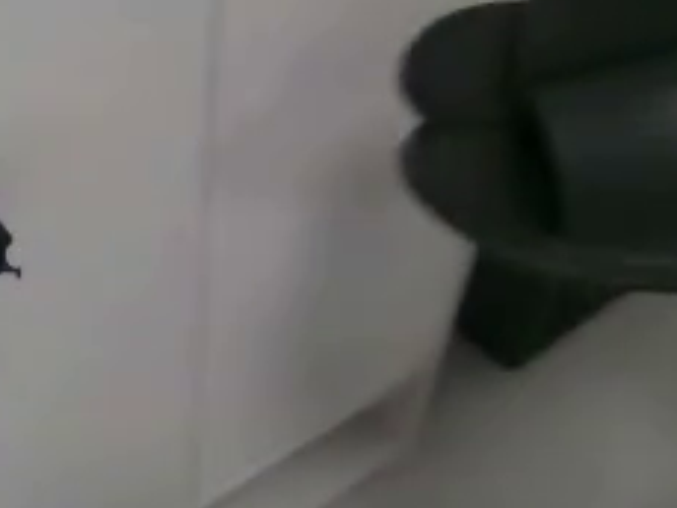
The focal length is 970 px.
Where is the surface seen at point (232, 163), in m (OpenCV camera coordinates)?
(-0.059, -0.049, 0.518)

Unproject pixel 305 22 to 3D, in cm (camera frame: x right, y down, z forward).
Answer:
(-1.8, -12.1, 50.0)

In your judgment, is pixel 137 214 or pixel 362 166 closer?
pixel 137 214

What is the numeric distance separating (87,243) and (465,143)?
0.705 ft

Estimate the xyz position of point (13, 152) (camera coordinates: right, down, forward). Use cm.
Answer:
(-14.0, -4.4, 40.3)

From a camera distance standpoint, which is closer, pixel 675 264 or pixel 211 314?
pixel 675 264

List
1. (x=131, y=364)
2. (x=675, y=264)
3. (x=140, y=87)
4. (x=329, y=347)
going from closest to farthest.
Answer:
(x=675, y=264)
(x=140, y=87)
(x=131, y=364)
(x=329, y=347)

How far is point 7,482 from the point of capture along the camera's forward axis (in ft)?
1.764

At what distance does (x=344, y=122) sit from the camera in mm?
572

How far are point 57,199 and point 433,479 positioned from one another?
2.070 feet

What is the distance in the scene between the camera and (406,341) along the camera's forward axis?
0.823 metres

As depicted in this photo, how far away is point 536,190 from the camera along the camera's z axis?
31.7 cm

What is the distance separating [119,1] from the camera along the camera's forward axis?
1.319 feet

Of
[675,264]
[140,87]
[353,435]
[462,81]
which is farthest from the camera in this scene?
[353,435]

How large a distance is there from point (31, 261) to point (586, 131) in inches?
10.55

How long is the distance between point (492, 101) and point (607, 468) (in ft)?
2.493

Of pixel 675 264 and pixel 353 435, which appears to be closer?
pixel 675 264

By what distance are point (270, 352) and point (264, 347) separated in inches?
0.44

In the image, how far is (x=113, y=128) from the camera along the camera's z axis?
1.445ft

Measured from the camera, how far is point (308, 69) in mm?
523

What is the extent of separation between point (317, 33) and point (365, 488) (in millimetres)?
562

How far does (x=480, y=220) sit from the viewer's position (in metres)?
0.310

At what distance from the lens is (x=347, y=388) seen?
0.801 m
